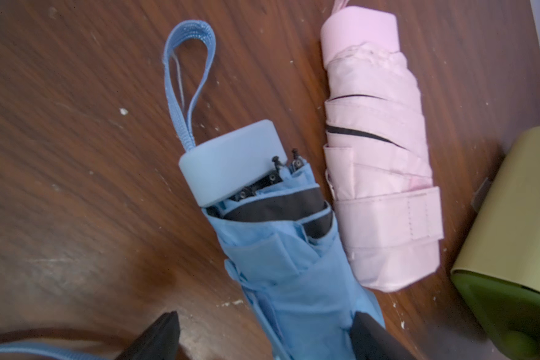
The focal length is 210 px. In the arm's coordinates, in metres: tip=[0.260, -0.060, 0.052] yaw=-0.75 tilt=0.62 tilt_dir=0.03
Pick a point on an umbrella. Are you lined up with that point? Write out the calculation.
Umbrella: at (386, 196)
Going straight down, the gripper lands at: (235, 287)
Gap right in the image ≈ 0.086 m
Gap up in the image ≈ 0.050 m
Image right, in the arm's axes = (cos(yaw), sin(yaw)) = (cos(-0.75), sin(-0.75)) = (0.732, -0.682)
Image up, in the arm's axes = (-sin(yaw), cos(yaw)) = (0.682, 0.732)
Move = gap right × image right + gap up × image up = 0.086 × (0.732, -0.682) + 0.050 × (0.682, 0.732) = (0.097, -0.022) m
New position = tip + move = (0.260, -0.060) + (0.097, -0.022) = (0.357, -0.082) m
Distance to move = √(0.097² + (-0.022)²) = 0.099 m
Lined up (within 0.02 m)? 0.099 ≥ 0.02, so no
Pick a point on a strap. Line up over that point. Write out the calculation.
Strap: at (189, 29)
Going straight down, the gripper lands at: (235, 287)
Gap right in the image ≈ -0.024 m
Gap up in the image ≈ 0.130 m
Image right, in the arm's axes = (cos(yaw), sin(yaw)) = (cos(-0.75), sin(-0.75)) = (0.732, -0.682)
Image up, in the arm's axes = (-sin(yaw), cos(yaw)) = (0.682, 0.732)
Move = gap right × image right + gap up × image up = -0.024 × (0.732, -0.682) + 0.130 × (0.682, 0.732) = (0.071, 0.112) m
New position = tip + move = (0.260, -0.060) + (0.071, 0.112) = (0.331, 0.052) m
Distance to move = √(0.071² + 0.112²) = 0.133 m
Lined up already (within 0.02 m)? 0.133 ≥ 0.02, so no
